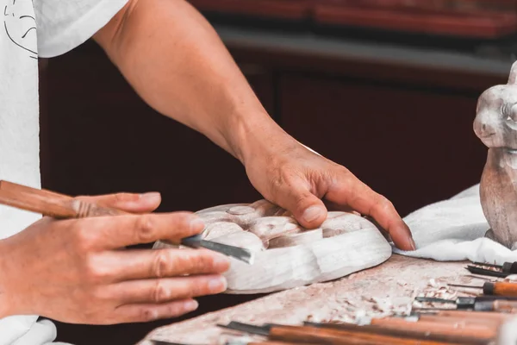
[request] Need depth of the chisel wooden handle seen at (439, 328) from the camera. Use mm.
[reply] around 1137 mm
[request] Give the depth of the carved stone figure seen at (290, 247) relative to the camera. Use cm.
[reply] around 134.1 cm
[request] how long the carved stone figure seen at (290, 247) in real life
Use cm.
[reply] around 24.3 cm
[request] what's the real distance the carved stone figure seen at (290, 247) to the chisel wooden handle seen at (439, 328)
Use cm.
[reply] around 24.6 cm
